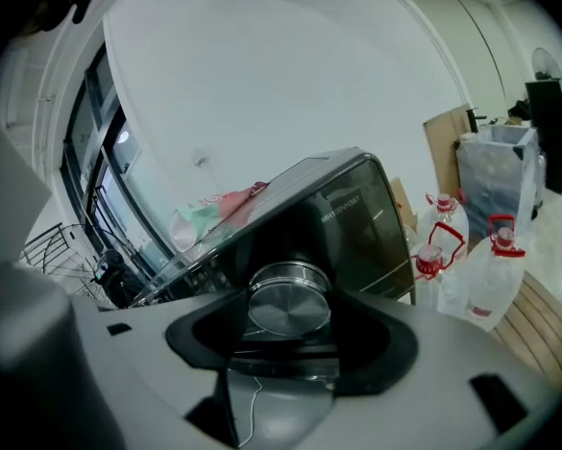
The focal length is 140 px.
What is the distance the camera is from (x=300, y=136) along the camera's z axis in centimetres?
69.4

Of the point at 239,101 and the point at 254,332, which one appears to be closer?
the point at 254,332

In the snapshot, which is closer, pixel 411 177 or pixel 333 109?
pixel 333 109

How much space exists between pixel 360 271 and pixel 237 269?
0.094 m

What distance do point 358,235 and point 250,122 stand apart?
2.782 feet

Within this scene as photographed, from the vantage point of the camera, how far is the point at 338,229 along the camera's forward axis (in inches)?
3.55

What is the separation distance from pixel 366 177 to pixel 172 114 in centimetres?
117.8

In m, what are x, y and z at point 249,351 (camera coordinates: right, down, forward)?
(-0.043, 0.165, 0.154)

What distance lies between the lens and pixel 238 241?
9.9cm

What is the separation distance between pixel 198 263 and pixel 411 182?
1.143 m

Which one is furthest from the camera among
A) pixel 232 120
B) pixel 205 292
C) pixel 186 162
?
pixel 186 162

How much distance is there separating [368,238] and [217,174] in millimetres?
925

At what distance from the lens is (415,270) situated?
0.973 feet

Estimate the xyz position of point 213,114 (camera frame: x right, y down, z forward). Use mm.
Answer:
(-395, -630, 672)

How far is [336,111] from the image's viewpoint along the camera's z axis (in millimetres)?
610

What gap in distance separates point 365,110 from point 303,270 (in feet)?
3.046

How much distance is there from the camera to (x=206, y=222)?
266 mm

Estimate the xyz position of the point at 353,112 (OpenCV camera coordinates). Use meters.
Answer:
(0.382, -0.601, 0.602)

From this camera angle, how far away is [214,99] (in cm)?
62.9

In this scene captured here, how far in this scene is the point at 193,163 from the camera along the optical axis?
2.662ft

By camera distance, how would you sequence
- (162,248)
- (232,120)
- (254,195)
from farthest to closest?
(162,248) → (232,120) → (254,195)

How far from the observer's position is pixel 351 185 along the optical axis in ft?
0.264

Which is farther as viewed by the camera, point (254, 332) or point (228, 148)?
point (228, 148)
